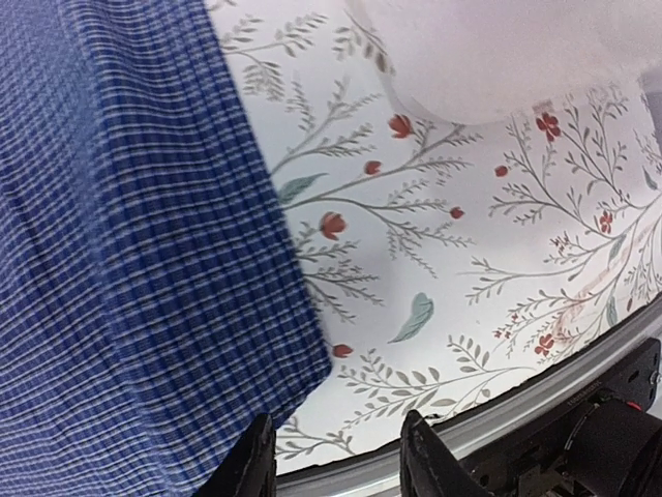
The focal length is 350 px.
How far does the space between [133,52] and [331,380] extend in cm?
18.0

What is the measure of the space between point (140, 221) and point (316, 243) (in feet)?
0.242

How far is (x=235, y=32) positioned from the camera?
0.142 m

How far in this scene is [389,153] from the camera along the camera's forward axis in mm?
156

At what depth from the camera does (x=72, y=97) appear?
12.3 cm

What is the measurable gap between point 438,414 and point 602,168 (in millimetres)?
187

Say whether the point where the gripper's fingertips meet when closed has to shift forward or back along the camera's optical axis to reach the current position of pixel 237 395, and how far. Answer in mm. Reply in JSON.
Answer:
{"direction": "forward", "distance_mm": 41}

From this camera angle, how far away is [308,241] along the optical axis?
15.2 cm

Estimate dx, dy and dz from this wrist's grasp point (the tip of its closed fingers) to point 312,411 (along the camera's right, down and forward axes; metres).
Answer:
(-0.011, 0.026, 0.062)

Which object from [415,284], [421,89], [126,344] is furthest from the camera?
[415,284]

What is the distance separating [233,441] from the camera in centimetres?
13.1

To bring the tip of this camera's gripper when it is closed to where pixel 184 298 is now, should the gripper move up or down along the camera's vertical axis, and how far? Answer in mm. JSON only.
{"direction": "up", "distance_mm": 32}

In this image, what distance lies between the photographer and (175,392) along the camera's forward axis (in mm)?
122

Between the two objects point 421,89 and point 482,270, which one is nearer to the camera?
point 421,89

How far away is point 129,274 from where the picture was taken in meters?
0.119

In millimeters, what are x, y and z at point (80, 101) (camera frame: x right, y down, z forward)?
(-116, -66, 123)

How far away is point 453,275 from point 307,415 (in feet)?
0.319

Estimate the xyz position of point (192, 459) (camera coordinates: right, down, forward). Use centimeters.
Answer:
(-6.0, 9.1, 12.4)

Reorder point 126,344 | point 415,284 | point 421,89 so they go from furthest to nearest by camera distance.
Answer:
point 415,284
point 421,89
point 126,344

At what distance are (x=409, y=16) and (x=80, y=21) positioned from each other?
16.4 centimetres

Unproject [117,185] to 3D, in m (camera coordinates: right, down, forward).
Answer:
(-0.084, -0.023, 0.118)

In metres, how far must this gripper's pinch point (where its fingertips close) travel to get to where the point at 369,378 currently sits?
0.068

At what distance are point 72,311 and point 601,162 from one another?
31.2 cm

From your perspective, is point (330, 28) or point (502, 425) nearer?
point (330, 28)

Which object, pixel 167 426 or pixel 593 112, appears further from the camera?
pixel 593 112

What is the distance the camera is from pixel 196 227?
0.133 meters

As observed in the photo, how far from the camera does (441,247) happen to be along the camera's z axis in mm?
162
